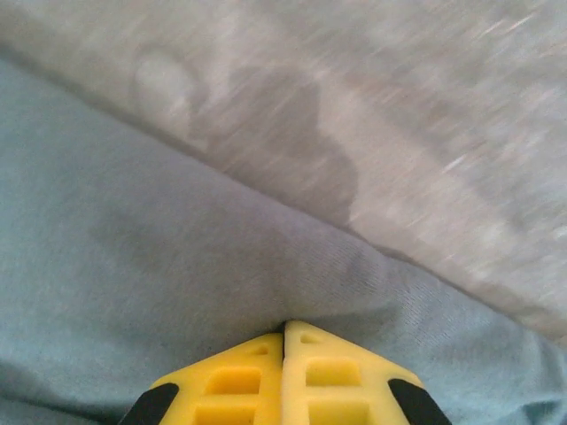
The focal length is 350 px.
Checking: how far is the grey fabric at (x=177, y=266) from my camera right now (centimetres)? 8.5 centimetres
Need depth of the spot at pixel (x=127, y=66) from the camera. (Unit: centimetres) 7.6 centimetres
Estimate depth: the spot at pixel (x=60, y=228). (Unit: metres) 0.082 metres
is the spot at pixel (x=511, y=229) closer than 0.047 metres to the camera no
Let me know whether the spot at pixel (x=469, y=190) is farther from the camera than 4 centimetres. yes
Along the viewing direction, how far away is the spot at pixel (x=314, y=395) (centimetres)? 5.9 centimetres
